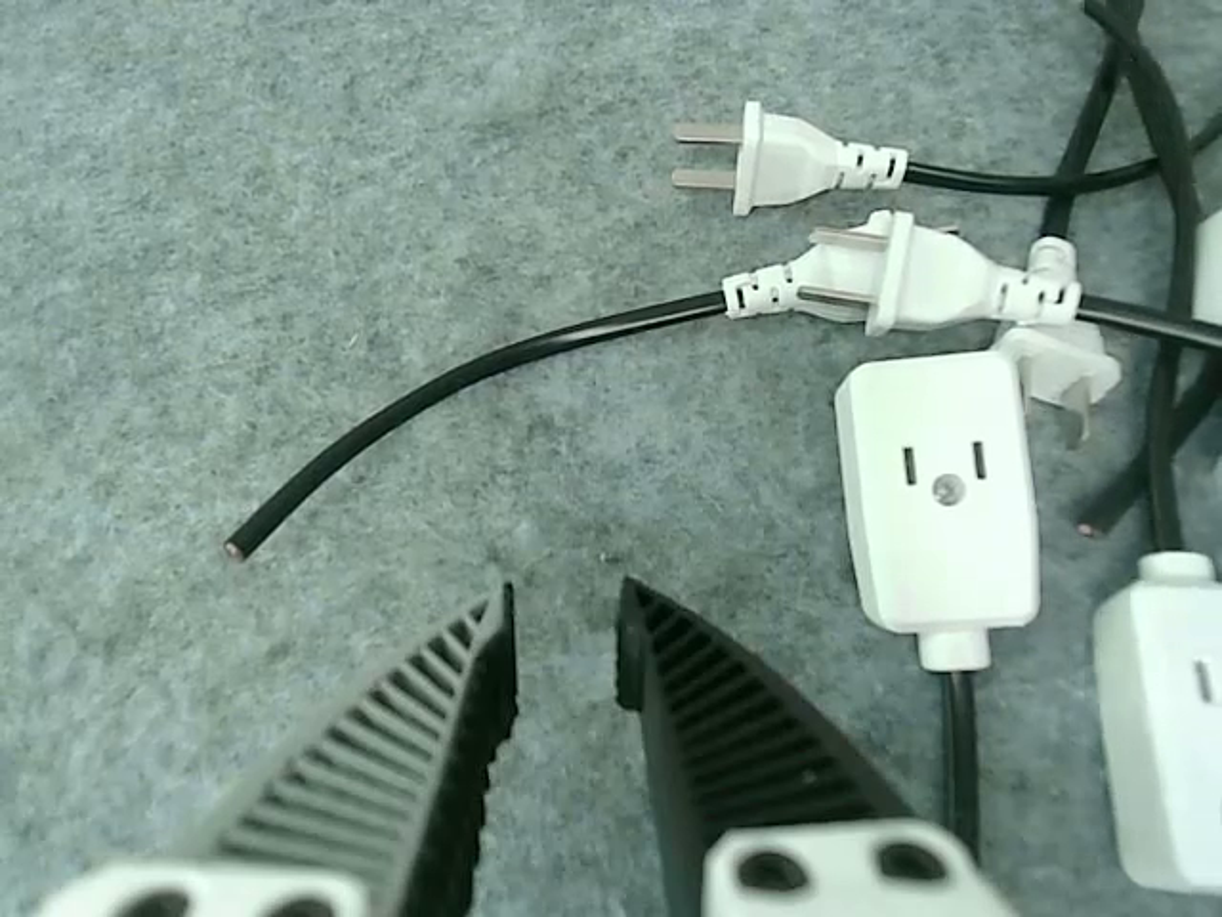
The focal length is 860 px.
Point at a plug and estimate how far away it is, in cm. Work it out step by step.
Position in the image: (791, 161)
Edge pixels: (780, 115), (796, 202)
Span in the image = sqrt((796 - 780)**2 + (202 - 115)**2) = 88 px
Real span ~ 2.0 cm
Depth = focal length * real span / span in the image = 860 * 2.0 / 88 = 19.5 cm
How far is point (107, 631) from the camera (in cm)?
18.8
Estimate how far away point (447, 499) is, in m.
0.190
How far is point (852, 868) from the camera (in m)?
0.077
